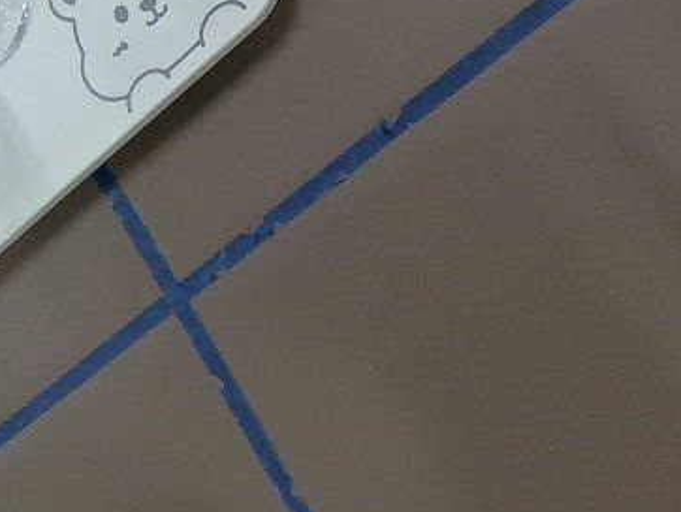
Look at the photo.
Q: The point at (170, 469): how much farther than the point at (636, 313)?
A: 7.5 centimetres
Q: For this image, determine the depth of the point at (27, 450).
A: 44.2 centimetres
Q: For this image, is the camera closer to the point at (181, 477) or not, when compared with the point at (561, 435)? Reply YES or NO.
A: NO
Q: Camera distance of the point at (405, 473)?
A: 37.0 centimetres
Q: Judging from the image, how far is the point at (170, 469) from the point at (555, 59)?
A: 25.1 centimetres
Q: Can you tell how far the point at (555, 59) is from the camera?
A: 34.5 centimetres
